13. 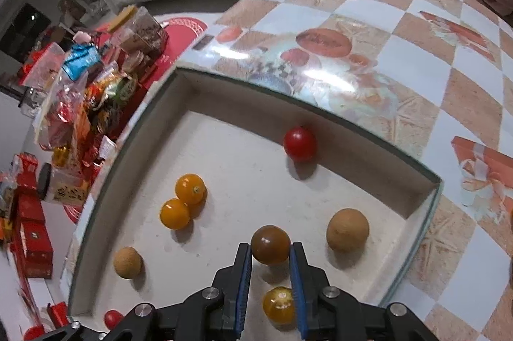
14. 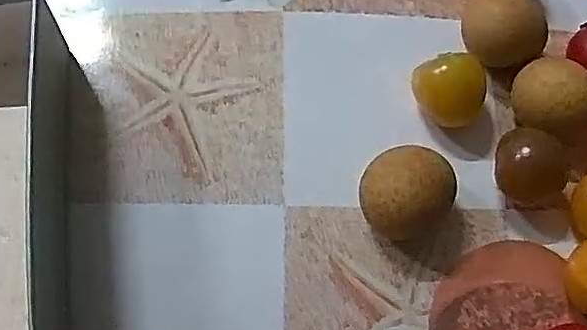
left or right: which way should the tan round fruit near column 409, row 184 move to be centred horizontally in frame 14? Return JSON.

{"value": "left"}

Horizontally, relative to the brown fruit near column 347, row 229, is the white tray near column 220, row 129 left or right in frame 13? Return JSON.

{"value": "left"}

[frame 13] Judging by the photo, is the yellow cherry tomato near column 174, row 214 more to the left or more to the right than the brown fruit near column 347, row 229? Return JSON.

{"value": "left"}

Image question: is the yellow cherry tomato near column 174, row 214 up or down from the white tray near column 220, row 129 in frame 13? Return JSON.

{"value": "down"}

